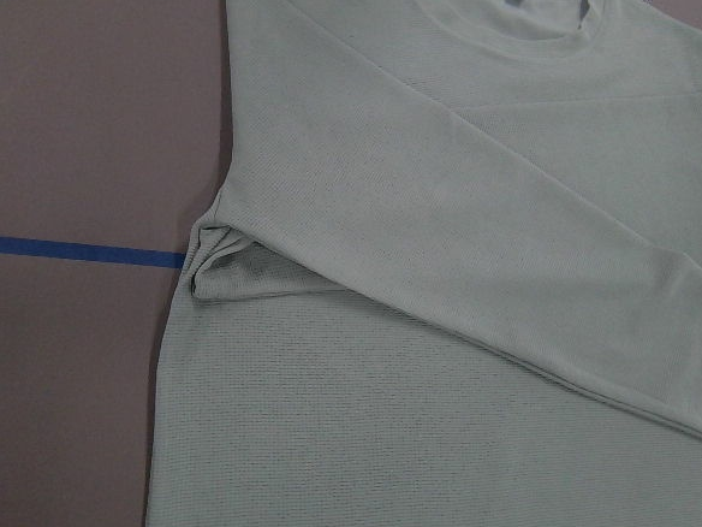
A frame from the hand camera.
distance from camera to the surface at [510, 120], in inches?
17.7 inches
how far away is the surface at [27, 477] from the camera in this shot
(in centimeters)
29.2 centimeters
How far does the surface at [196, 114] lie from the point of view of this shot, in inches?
15.0 inches
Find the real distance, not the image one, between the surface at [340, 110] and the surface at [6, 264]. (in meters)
0.240 meters
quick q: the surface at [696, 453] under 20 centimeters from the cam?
No
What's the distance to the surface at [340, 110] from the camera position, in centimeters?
41.1 centimeters
